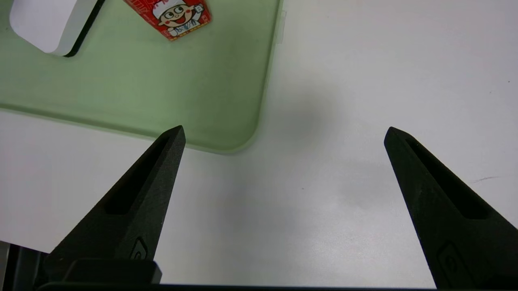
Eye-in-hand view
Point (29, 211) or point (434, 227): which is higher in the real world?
Point (434, 227)
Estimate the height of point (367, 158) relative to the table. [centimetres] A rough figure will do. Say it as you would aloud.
Zero centimetres
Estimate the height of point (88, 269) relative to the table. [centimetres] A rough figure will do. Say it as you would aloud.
Nineteen centimetres
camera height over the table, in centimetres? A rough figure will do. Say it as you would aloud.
Twenty-four centimetres
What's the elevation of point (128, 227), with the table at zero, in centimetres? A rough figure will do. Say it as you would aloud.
Eighteen centimetres
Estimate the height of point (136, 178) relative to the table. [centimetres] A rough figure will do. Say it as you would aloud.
Sixteen centimetres
